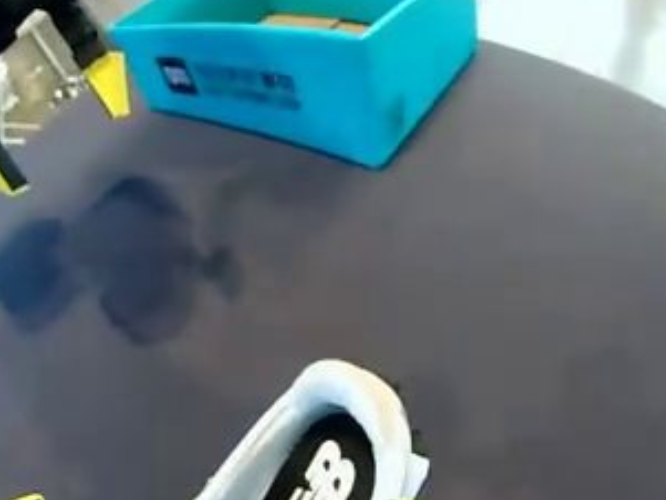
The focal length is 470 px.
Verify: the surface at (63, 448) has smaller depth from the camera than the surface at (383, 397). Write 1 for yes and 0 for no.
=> 0
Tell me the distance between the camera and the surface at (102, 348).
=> 36.3 cm
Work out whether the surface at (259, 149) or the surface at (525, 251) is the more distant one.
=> The surface at (259, 149)
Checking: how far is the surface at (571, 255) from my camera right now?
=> 36.5 cm
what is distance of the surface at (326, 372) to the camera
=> 20.7 cm
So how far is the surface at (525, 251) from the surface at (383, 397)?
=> 23.0 cm
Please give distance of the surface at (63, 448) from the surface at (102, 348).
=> 9.6 cm
